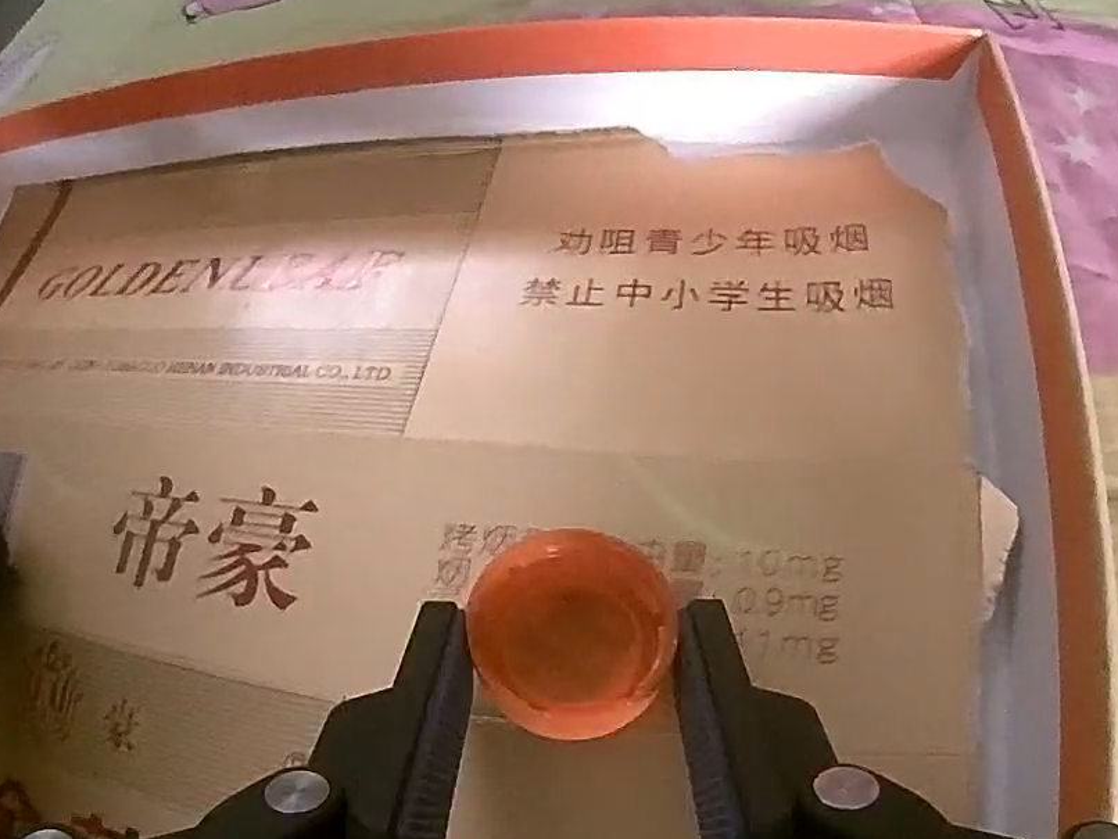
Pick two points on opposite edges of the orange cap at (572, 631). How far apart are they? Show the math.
True size ≈ 3.2 cm
Opposite edges: (572, 529), (572, 741)
Size in pixels = 741 - 529 = 212 px
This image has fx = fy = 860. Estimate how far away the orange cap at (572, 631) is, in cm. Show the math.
Depth = focal length × true size / size in pixels = 860 × 3.2 / 212 = 13.0 cm
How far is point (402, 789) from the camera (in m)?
0.08
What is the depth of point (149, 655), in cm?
14.1
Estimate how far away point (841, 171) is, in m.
0.17
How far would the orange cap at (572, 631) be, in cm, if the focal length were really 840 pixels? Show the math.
Depth = focal length × true size / size in pixels = 840 × 3.2 / 212 = 12.7 cm
